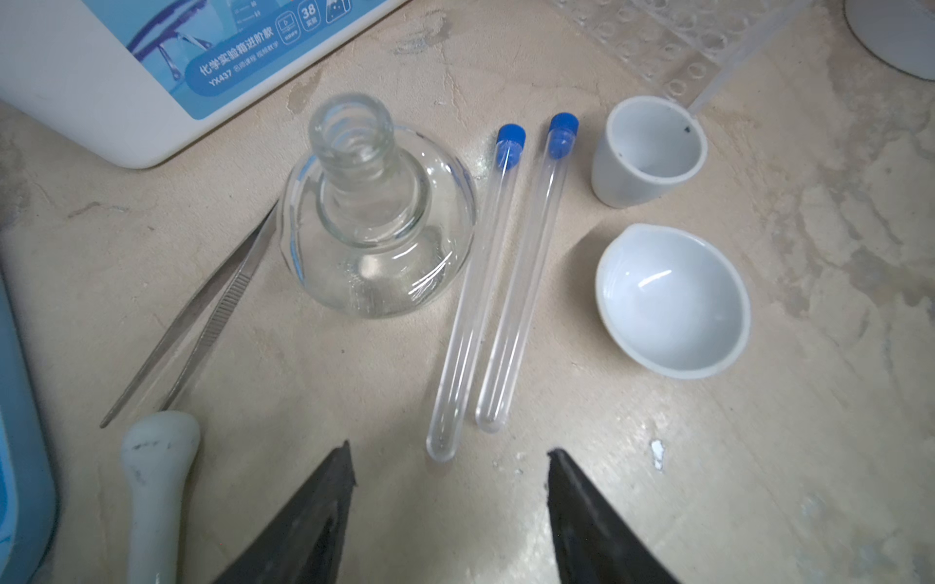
Input: Which way should a virtual pan shift the view, right or left, so that the white pestle drifts toward the edge?
Output: right
Input: On which side of the white pestle, left or right as the camera sees it, should a brace go so it doesn't tip when the gripper pulls it sideways?
Output: right
